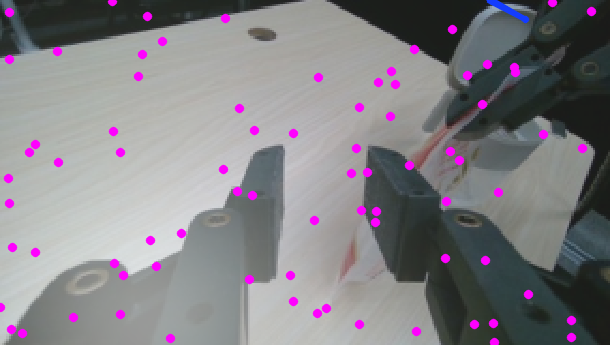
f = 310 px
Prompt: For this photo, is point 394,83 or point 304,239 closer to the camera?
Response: Point 304,239

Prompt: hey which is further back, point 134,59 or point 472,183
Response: Point 134,59

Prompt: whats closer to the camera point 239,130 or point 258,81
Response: Point 239,130

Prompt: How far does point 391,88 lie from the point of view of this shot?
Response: 19.5 inches

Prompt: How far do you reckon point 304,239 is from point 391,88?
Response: 12.6 inches

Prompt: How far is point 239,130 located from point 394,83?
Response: 11.0 inches

